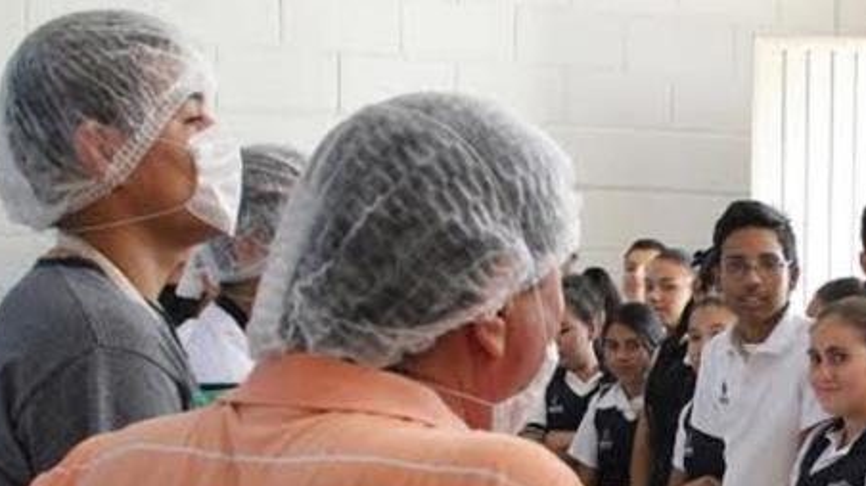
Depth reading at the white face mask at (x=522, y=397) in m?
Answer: Around 2.0 m.
